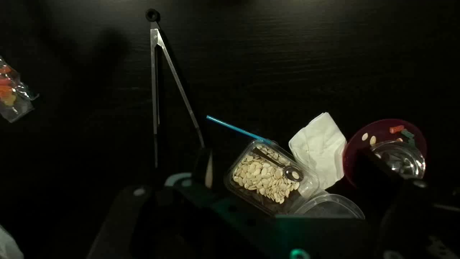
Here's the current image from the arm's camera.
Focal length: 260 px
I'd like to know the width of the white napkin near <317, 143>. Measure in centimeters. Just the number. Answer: 10.6
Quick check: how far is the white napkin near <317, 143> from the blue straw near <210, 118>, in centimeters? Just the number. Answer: 24.8
